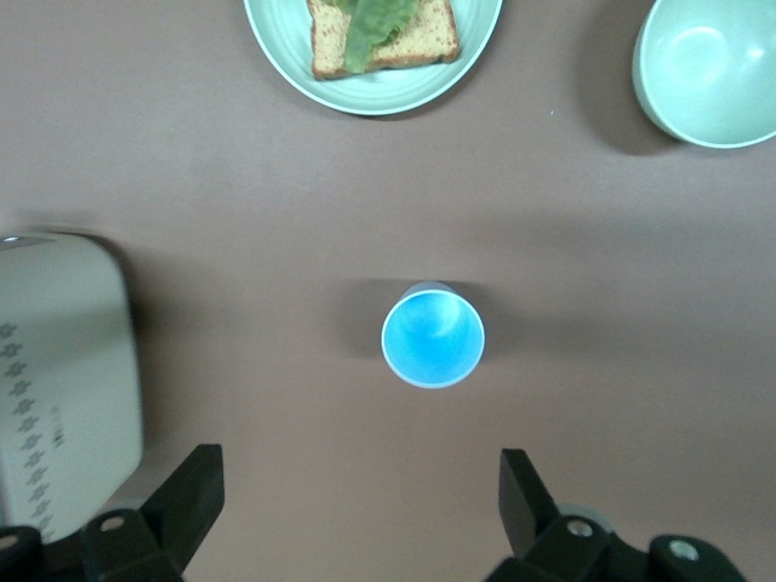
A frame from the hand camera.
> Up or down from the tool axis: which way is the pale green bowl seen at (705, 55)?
The gripper should go up.
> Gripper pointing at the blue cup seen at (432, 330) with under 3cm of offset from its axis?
No
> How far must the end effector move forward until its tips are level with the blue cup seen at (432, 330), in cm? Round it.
Around 27cm forward.
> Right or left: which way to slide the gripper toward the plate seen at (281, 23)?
left
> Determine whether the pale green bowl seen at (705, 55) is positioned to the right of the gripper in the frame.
Yes
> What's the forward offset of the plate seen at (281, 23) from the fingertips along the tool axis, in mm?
Something like 231mm.
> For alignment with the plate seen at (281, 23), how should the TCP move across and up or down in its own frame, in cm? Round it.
It's 8cm left and 26cm up.
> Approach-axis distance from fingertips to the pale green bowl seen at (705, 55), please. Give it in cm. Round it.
22cm from the fingertips.
